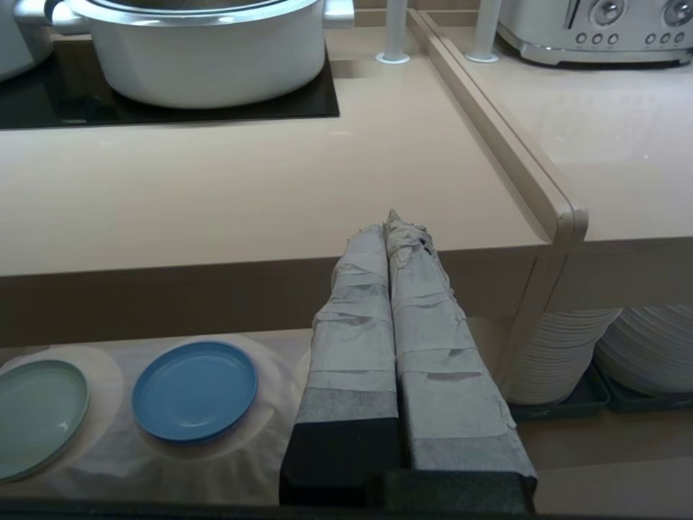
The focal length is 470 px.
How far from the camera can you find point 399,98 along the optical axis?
623mm

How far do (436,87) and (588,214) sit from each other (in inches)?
13.41

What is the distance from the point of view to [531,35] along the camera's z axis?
71.3 centimetres

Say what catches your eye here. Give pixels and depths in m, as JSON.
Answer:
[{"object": "mint-green plate", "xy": [18, 419], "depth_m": 0.709}, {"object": "counter", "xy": [172, 194], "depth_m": 0.448}, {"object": "blue plate", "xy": [194, 390], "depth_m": 0.742}]

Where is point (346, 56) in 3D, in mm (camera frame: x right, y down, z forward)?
(0, -330, 749)

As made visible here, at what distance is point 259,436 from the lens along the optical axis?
699mm

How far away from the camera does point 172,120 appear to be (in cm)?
56.7

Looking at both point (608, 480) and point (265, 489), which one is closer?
point (265, 489)

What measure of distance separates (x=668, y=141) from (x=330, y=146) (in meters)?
0.400

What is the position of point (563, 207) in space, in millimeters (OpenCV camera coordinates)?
(184, -44, 390)

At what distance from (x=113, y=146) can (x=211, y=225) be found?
0.666ft

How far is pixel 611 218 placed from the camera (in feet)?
1.394

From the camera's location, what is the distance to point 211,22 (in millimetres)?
506

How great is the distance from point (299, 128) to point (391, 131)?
0.361ft

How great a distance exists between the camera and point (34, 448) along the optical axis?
26.52 inches

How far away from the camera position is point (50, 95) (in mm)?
622

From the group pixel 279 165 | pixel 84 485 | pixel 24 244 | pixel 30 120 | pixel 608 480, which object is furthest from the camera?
pixel 608 480
